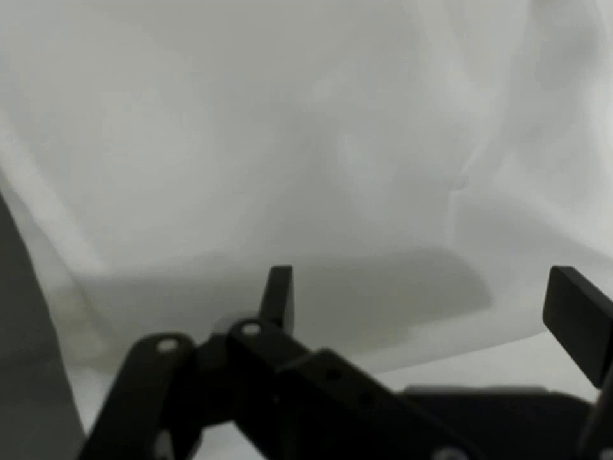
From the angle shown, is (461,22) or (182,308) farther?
(461,22)

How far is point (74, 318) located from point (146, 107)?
3.46 inches

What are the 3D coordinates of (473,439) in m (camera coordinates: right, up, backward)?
(0.030, -0.037, -0.081)

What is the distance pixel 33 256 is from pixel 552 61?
0.908 ft

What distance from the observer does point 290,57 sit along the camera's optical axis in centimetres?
21.6

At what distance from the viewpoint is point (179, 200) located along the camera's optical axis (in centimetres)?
20.0

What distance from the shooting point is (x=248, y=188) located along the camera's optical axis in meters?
0.21

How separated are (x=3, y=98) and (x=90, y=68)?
3.2cm

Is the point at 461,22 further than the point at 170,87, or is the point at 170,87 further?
the point at 461,22

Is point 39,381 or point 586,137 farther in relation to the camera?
point 586,137

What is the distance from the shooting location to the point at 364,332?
22.6 centimetres

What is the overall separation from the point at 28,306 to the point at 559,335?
0.19 metres

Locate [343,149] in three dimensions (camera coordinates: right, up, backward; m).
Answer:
(0.018, 0.039, -0.225)

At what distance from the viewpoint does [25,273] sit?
0.18 m

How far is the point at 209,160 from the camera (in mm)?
204

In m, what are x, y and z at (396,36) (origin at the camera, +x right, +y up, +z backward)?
(0.046, 0.097, -0.234)

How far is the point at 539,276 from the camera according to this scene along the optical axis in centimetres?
24.9

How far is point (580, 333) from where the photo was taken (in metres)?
0.14

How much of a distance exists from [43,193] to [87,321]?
0.169ft

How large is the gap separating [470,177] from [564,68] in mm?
93

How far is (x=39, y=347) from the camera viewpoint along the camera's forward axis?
0.18 m
